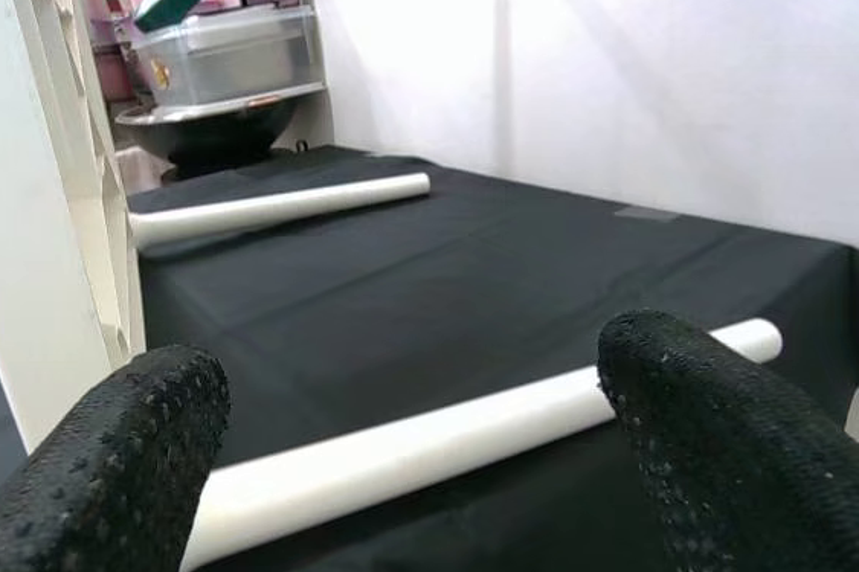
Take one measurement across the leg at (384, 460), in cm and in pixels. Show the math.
Physical size: about 3.2 cm
Edge pixels: (373, 429), (398, 496)
Size in pixels = sqrt((398 - 373)^2 + (496 - 429)^2) = 72 px
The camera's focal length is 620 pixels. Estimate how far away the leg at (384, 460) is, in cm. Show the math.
Depth = focal length * physical size / size in pixels = 620 * 3.2 / 72 = 27.6 cm
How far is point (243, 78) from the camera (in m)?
1.082
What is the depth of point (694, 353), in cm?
8.2
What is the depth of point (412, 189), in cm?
77.2
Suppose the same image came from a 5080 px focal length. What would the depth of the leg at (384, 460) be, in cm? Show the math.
Depth = focal length * physical size / size in pixels = 5080 * 3.2 / 72 = 225.8 cm
